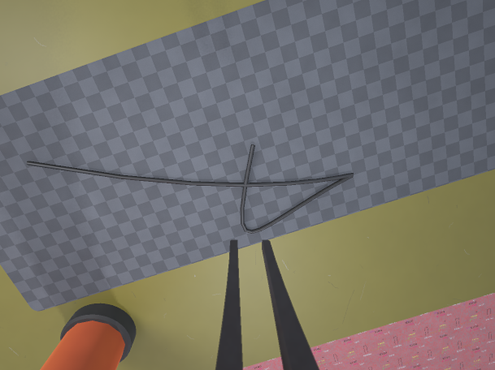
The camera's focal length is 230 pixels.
The end effector reaches the surface at (x=430, y=125) with its fingertips after moving 22 centimeters right, 4 centimeters up and 16 centimeters forward.
Measured at the fingertips, my distance to the surface at (x=322, y=201) is 19 centimeters.
In the pointing direction, the distance still to close between the jaws and the surface at (x=58, y=180) is 15 centimeters.
The left-right offset of the surface at (x=58, y=180) with respect to the end effector is 21 centimeters left.
